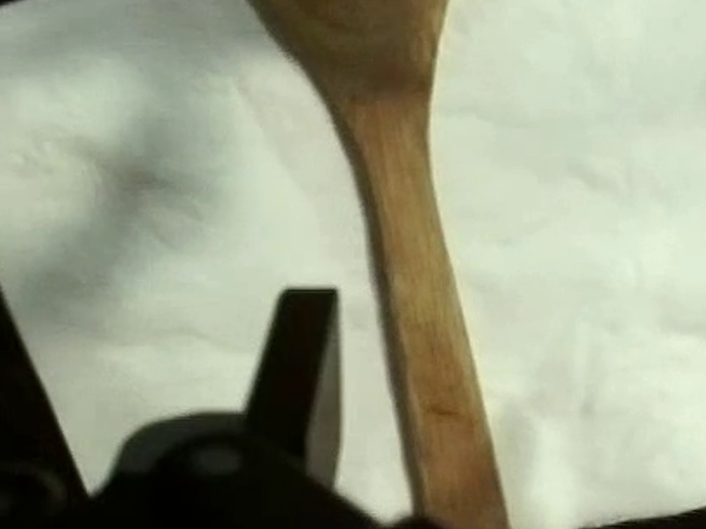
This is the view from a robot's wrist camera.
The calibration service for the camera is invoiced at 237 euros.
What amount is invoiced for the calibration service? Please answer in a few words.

237 euros

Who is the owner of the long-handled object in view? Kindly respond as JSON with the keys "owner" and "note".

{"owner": null, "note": "The owner cannot be determined from the photograph."}

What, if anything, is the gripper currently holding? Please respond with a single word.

Nothing

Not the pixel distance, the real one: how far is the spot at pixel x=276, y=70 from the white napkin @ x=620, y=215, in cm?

8.6 centimeters

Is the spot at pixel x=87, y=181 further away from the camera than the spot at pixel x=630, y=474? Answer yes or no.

no

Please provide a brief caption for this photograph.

Wooden utensil on a white sheet

